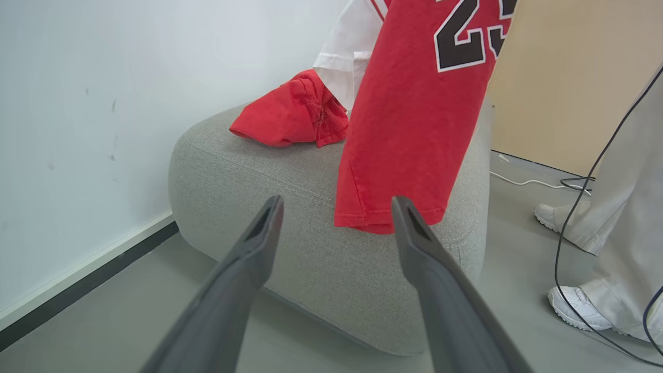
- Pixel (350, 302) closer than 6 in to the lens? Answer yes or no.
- no
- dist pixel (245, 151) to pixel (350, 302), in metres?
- 0.286 m
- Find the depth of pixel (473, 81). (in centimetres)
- 24.1 cm
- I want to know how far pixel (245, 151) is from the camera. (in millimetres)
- 434 mm
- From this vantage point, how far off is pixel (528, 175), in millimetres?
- 1261 mm
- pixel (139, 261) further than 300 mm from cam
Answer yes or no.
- yes
